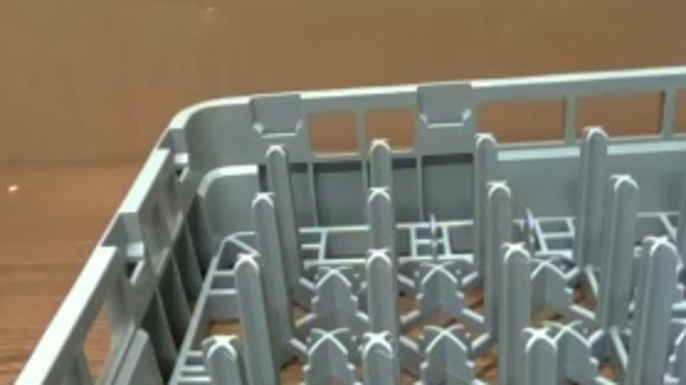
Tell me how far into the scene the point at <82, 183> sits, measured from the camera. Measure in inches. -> Roughly 24.6 inches from the viewpoint.
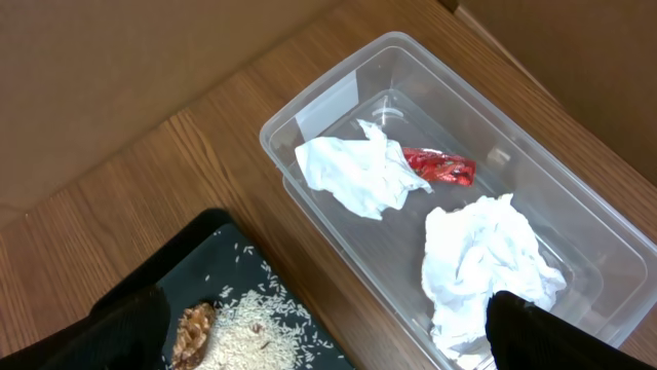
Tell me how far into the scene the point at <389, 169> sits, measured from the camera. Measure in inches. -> Roughly 14.1 inches from the viewpoint.
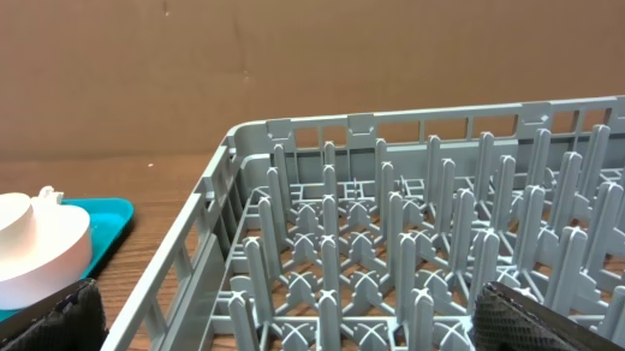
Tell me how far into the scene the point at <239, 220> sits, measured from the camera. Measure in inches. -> Roughly 16.9 inches from the viewpoint.
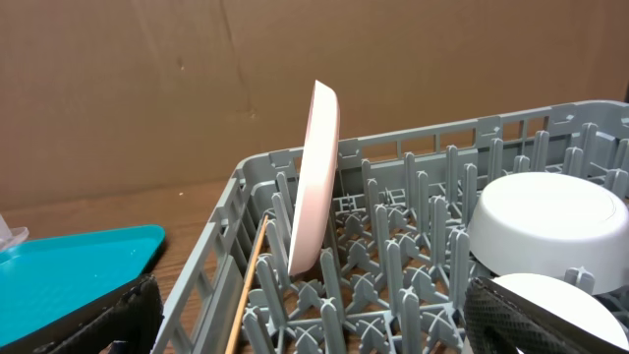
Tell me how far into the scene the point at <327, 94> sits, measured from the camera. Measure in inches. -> Roughly 9.9 inches from the viewpoint.
